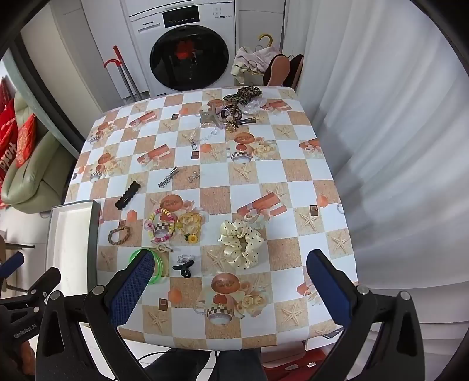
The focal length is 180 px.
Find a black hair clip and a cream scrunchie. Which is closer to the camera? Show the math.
Black hair clip: pixel (132, 189), depth ≈ 39.7 cm
Cream scrunchie: pixel (245, 259), depth ≈ 32.1 cm
Comparison: 32.1 < 39.7
Closer to the camera: cream scrunchie
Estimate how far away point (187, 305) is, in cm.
30.0
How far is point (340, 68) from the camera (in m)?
0.41
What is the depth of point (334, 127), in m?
0.55
